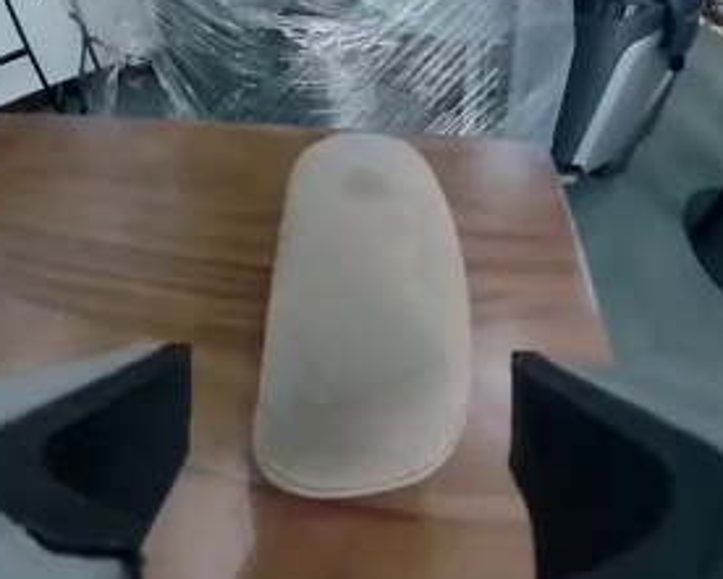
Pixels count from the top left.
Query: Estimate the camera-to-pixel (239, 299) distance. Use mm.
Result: 188
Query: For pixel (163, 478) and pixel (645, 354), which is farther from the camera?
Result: pixel (645, 354)
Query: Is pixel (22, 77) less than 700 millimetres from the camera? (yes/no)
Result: No.
